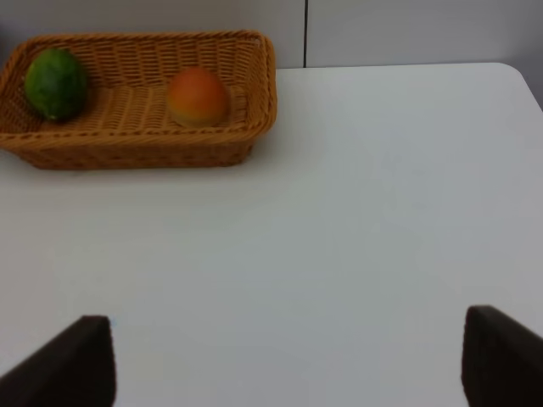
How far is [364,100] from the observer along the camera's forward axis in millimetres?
621

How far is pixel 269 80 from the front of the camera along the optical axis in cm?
54.3

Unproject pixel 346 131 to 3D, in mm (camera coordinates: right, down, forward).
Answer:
(86, -85, 579)

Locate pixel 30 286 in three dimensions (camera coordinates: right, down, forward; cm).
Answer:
(-20.6, 6.8, 44.5)

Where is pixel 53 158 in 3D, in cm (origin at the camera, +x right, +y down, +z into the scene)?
(-21.8, -4.8, 51.8)

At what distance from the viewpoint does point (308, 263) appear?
45.2cm

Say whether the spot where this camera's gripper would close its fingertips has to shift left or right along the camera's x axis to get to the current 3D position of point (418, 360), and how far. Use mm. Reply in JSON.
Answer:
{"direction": "right", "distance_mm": 106}

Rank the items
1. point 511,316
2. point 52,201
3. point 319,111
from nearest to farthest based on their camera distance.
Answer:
point 511,316 → point 52,201 → point 319,111

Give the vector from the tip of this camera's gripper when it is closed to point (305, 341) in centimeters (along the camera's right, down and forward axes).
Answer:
(2.3, 7.4, 28.0)

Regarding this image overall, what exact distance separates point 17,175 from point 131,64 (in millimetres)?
185

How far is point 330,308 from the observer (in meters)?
0.419

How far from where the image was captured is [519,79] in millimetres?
639

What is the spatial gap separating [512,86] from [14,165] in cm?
58.3

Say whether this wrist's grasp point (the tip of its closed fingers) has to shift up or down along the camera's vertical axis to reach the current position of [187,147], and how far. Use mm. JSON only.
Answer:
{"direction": "up", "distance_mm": 89}

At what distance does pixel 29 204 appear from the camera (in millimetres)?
514

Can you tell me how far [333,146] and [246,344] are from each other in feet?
0.833

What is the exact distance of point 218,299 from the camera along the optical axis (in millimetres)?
428

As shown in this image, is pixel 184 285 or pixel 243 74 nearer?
pixel 184 285

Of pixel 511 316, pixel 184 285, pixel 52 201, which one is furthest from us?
pixel 52 201

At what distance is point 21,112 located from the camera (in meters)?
0.557

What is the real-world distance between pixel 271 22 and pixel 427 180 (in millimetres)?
272

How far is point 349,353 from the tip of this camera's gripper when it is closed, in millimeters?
289

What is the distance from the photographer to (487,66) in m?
0.663

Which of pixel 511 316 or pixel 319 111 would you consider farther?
pixel 319 111

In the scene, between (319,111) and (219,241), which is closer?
(219,241)

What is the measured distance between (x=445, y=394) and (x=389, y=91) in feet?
1.250

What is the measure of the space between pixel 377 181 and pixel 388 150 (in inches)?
2.02
